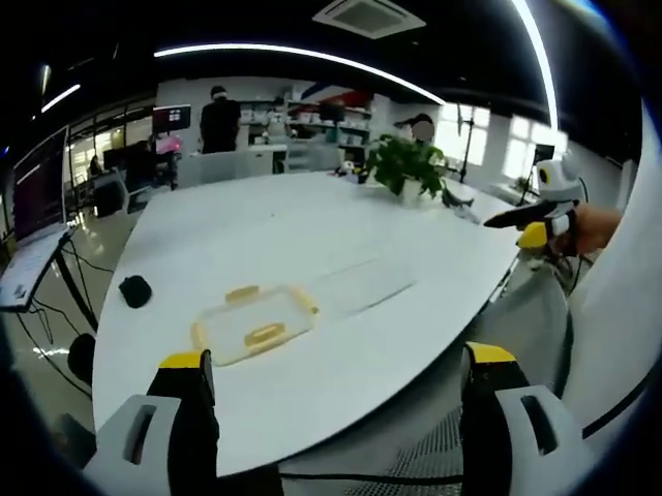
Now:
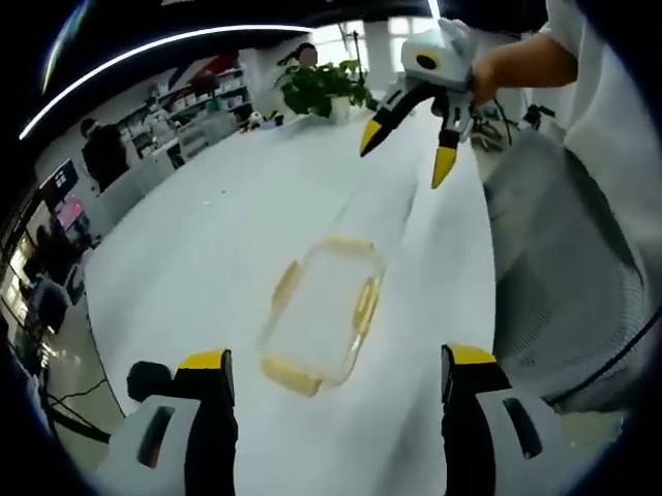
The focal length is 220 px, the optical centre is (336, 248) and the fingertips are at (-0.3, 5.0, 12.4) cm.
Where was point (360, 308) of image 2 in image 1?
[256, 335]
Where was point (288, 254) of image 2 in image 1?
[265, 281]
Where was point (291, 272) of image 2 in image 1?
[250, 290]
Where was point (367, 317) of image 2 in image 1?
[261, 345]
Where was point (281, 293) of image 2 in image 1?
[236, 299]
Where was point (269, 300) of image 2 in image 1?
[224, 296]
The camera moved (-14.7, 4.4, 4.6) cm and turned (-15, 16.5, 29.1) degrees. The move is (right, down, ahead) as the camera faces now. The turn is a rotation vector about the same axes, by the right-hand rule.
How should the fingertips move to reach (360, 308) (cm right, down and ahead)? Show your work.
In image 1: (256, 335)
Lens distortion: small
With the camera's turn undone = (256, 335) rotated by (15, -16.5, -29.1) degrees = (232, 326)
Shift in x = 232 − 360 = -128 px
Pixels from centre = 232 − 336 = -104 px
Depth = (focal length × move right − pixels from centre × move ahead) ÷ shift = (220 × (-14.7) − (-104) × 4.6) ÷ (-128) = (-3234 − (-478.4)) ÷ (-128) = -2755.6 ÷ (-128) = 21.5 cm
Right of the camera = (x − centre x) × depth ÷ focal length = (360 − 336) × 21.5 ÷ 220 = 2.3 cm
Down from the camera = (y − centre y) × depth ÷ focal length = (308 − 248) × 21.5 ÷ 220 = 5.9 cm
Offset = (right, down, depth) − fingertips = (2.3, 5.9, 21.5) − (-0.3, 5.0, 12.4) = (2.6, 0.9, 9.1) cm
Is that point where the fingertips would close? no
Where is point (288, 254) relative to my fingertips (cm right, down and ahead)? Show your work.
In image 1: (265, 281)
Lens distortion: small
With the camera's turn undone = (265, 281) rotated by (15, -16.5, -29.1) degrees = (206, 276)
Shift in x = 206 − 288 = -82 px
Pixels from centre = 206 − 336 = -130 px
Depth = (focal length × move right − pixels from centre × move ahead) ÷ shift = (220 × (-14.7) − (-130) × 4.6) ÷ (-82) = (-3234 − (-598)) ÷ (-82) = -2636 ÷ (-82) = 32.1 cm
Right of the camera ≈ -7.2 cm
Down from the camera ≈ 0.9 cm
Offset = (right, down, depth) − fingertips = (-7.2, 0.9, 32.1) − (-0.3, 5.0, 12.4) = (-6.9, -4.1, 19.7) cm
Is that point where the fingertips would close? no
